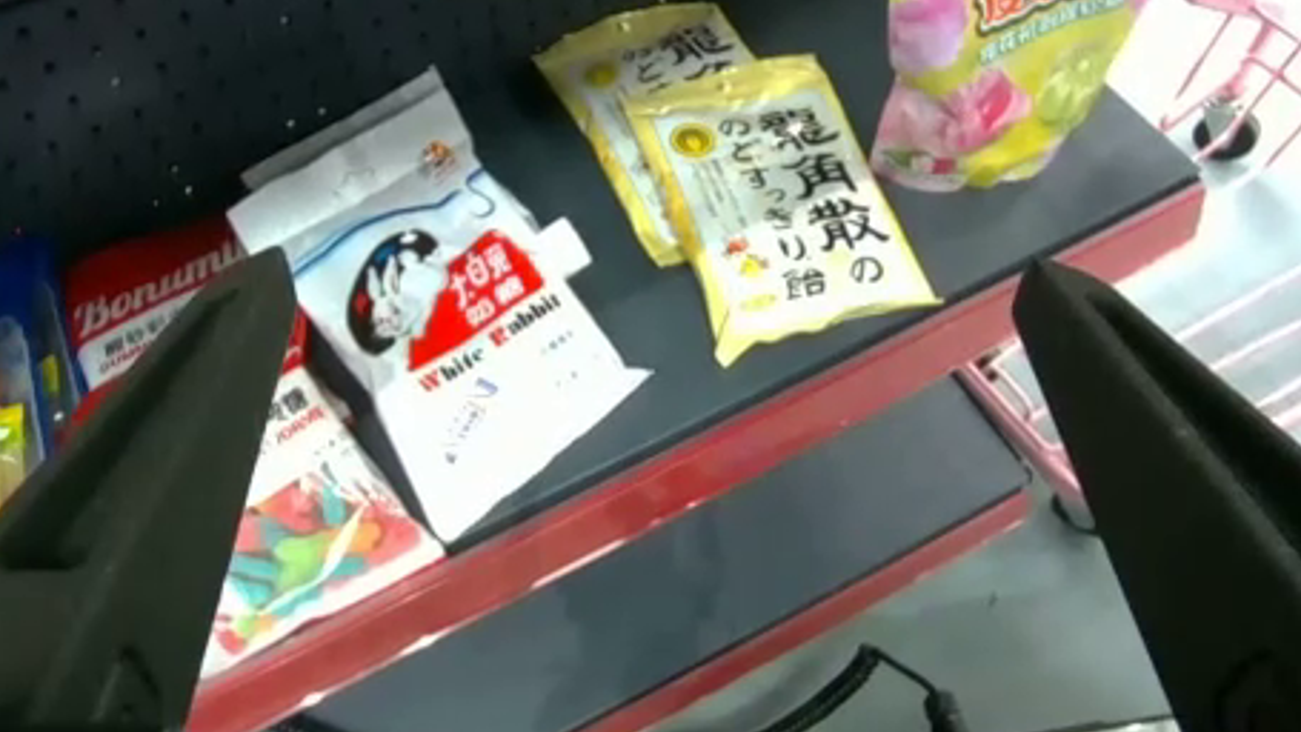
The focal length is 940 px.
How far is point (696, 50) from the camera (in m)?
0.613
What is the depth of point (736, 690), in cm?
90.4
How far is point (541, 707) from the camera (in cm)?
82.0
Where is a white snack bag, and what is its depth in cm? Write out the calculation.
Pixel: (461, 330)
Edge pixels: (326, 152), (546, 462)
Span in pixels = sqrt((546 - 326)^2 + (462 - 152)^2) = 380 px
True span: about 20.8 cm
Depth = focal length * true span / span in pixels = 940 * 20.8 / 380 = 51.5 cm
